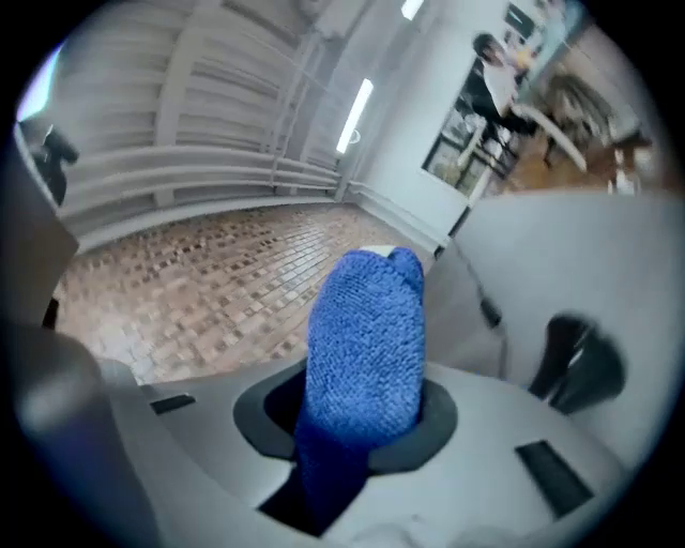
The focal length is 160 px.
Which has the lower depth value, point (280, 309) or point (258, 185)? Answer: point (280, 309)
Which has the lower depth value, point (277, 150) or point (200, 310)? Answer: point (200, 310)
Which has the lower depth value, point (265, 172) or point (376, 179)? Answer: point (265, 172)
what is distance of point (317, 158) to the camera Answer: about 2.64 m
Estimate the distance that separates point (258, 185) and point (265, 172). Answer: about 0.61 m
